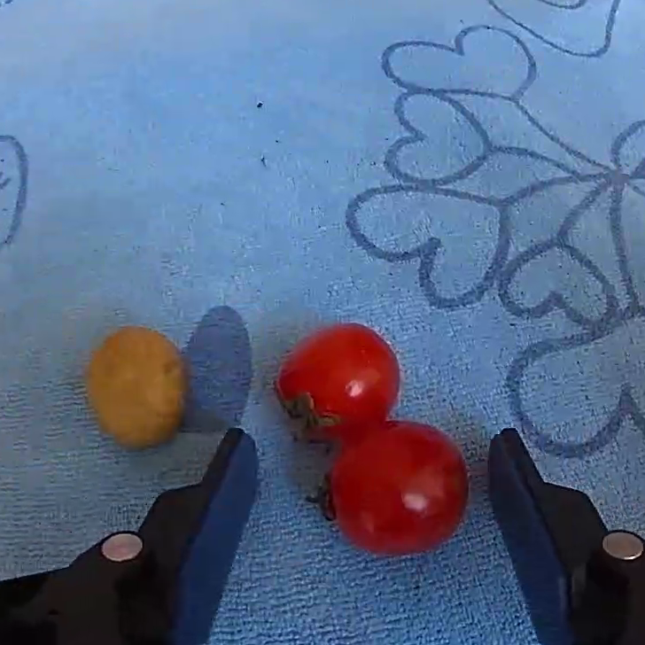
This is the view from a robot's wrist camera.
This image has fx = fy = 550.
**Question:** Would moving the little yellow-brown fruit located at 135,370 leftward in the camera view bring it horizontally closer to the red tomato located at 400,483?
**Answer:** No

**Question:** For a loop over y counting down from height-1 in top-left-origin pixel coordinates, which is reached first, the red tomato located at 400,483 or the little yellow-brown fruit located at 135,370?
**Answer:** The red tomato

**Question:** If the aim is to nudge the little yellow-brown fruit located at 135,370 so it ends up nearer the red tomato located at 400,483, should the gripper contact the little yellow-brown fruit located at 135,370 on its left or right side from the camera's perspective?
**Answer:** Left

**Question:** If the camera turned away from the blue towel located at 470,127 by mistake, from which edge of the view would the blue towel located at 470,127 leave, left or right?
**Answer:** Right

